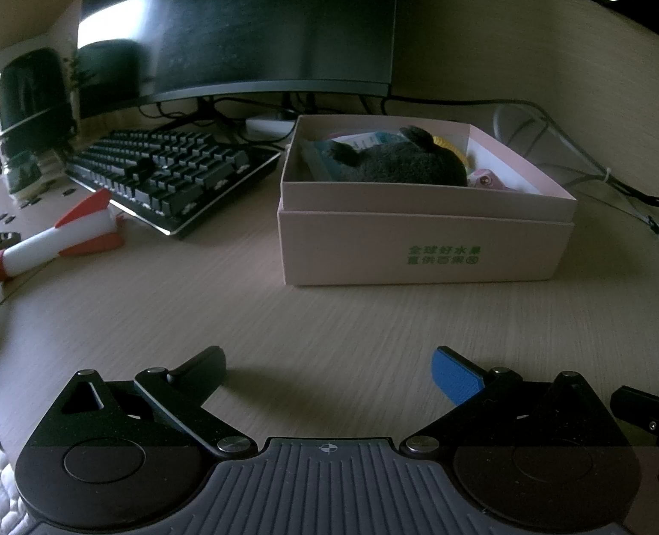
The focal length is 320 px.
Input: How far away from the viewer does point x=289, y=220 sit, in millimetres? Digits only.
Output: 171
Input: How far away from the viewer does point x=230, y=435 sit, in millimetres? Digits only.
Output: 63
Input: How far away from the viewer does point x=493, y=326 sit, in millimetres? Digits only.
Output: 172
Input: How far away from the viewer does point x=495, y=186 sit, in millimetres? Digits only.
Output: 217
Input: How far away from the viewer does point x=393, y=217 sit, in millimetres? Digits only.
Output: 170
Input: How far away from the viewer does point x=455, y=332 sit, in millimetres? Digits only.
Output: 170
